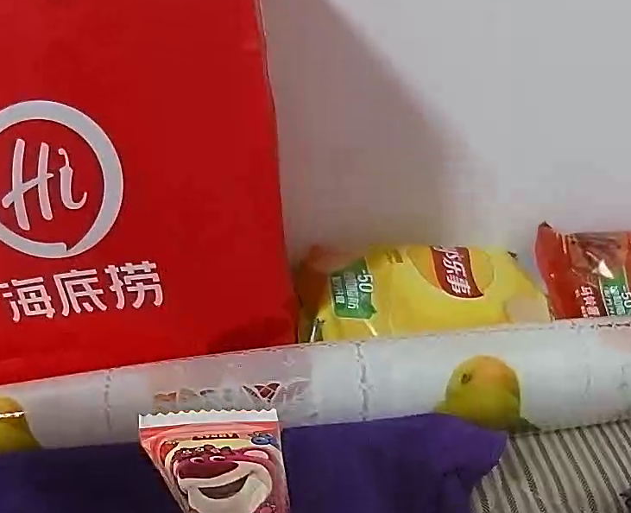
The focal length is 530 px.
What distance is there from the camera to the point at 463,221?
15.48 inches

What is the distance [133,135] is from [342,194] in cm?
17.9

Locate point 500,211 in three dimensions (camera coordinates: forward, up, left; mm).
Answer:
(392, 40, -140)

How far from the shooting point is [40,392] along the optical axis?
9.13 inches

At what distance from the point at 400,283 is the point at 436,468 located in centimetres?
13.4

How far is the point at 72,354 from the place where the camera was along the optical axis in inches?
10.94

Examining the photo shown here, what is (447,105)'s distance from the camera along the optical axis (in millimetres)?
355

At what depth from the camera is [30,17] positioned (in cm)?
19.5

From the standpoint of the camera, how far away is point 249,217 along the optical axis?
0.253 meters

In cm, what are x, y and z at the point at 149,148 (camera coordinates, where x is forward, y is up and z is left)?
(23.1, 5.2, 7.2)

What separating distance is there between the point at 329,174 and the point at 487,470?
0.226 m

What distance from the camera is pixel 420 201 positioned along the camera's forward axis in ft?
1.260

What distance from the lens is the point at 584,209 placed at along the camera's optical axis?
15.62 inches

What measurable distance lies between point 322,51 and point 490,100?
0.120 metres

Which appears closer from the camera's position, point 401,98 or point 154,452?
point 154,452

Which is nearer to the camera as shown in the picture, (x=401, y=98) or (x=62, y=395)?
(x=62, y=395)

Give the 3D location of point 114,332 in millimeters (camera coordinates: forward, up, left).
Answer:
(273, -38, 109)

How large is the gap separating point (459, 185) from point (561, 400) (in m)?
0.180

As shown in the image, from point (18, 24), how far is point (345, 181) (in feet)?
0.775

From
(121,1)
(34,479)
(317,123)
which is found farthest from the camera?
(317,123)

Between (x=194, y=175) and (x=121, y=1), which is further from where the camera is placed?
(x=194, y=175)

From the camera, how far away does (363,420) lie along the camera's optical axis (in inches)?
9.41

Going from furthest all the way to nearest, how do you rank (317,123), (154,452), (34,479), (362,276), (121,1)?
1. (317,123)
2. (362,276)
3. (34,479)
4. (121,1)
5. (154,452)
